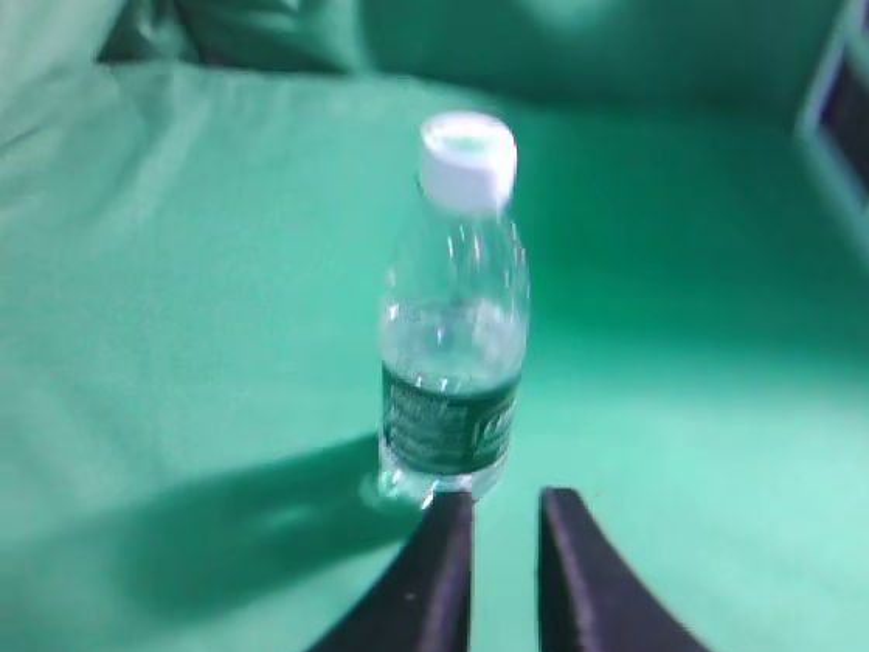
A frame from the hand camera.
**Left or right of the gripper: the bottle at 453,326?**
Left.

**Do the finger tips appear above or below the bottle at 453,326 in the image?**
Below.

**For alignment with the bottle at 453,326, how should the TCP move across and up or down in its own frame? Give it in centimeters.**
1.9 centimeters left, 2.1 centimeters down.

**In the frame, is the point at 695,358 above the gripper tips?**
Yes.

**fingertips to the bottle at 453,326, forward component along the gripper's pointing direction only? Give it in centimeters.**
16.3 centimeters.

